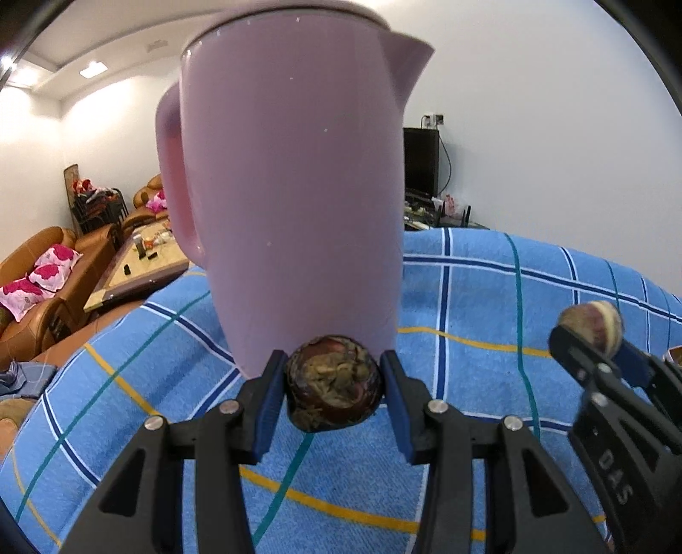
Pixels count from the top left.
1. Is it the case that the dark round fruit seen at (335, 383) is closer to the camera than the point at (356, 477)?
Yes.
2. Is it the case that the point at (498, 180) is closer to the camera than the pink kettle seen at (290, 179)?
No.
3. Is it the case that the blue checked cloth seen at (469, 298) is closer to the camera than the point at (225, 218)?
No.
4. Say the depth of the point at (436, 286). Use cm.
23.6 centimeters.
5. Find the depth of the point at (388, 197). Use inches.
4.6 inches.
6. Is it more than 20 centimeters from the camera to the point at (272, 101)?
No.
